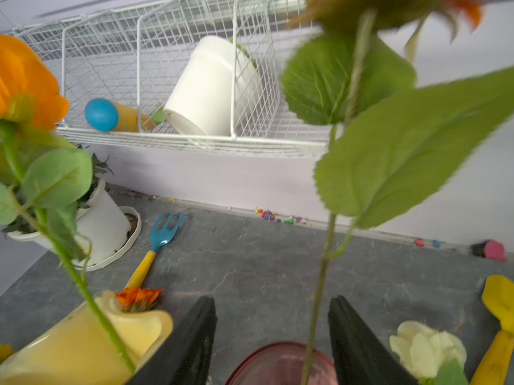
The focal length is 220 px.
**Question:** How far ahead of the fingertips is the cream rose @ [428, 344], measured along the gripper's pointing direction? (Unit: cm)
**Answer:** 10.9 cm

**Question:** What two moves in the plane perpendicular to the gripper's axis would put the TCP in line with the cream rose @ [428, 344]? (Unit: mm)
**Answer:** 209 mm right, 215 mm down

